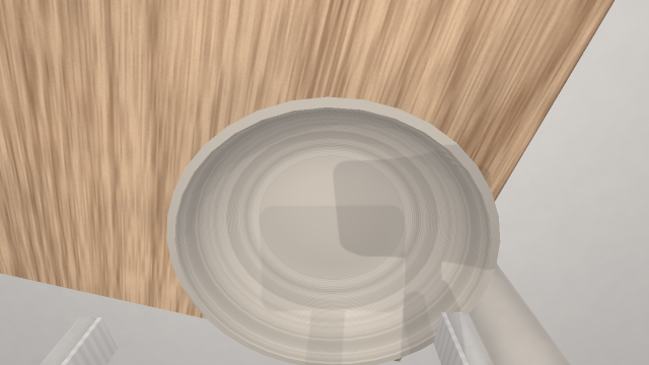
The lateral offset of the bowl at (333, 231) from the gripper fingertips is 0.02 meters right.
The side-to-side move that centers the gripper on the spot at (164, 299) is 0.07 meters left.
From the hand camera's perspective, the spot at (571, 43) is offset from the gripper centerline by 0.08 meters up.
